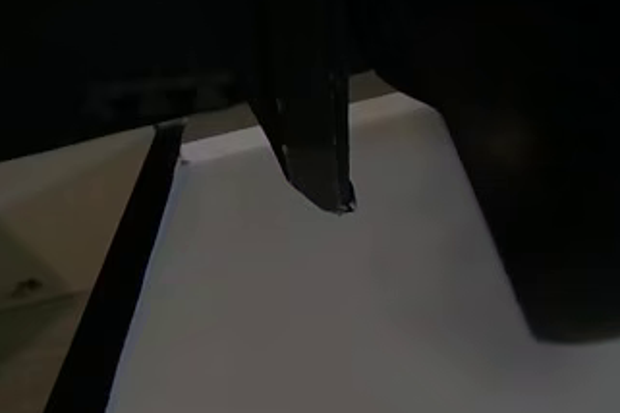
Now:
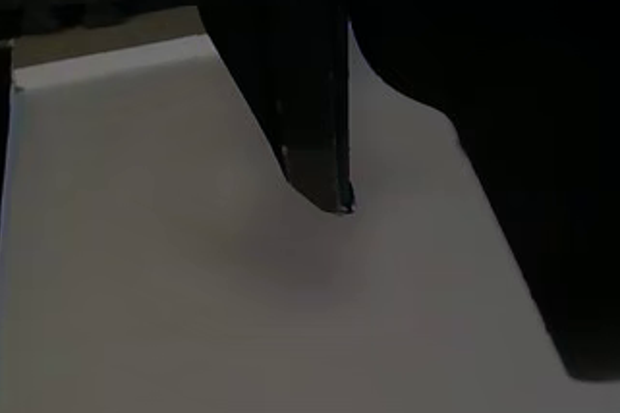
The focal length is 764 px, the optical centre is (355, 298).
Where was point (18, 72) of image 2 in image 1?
[186, 146]
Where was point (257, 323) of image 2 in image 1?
[363, 394]
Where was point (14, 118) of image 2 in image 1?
[175, 189]
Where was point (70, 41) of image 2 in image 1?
[235, 116]
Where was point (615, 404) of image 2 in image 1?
out of view
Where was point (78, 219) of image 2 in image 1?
[210, 283]
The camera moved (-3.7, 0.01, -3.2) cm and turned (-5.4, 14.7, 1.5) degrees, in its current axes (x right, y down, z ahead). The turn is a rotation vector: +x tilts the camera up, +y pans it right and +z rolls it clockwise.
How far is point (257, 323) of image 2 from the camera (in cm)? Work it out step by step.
Same point in image 1: (363, 394)
Lens distortion: small
Without the rotation = (363, 394) rotated by (5.4, -14.7, -1.5) degrees = (165, 325)
Disparity in x = 165 - 257 = -92 px
Pixels from centre = 165 - 355 = -190 px
Depth = (focal length × move right - pixels from centre × move ahead) / disparity = (764 × (-3.7) - (-190) × (-3.2)) / (-92) = (-2826.8 - 608) / (-92) = -3434.8 / (-92) = 37.3 cm
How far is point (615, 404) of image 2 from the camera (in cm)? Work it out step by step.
Same point in image 1: out of view, so can't triangulate
Depth by eye ≈ 32.0 cm
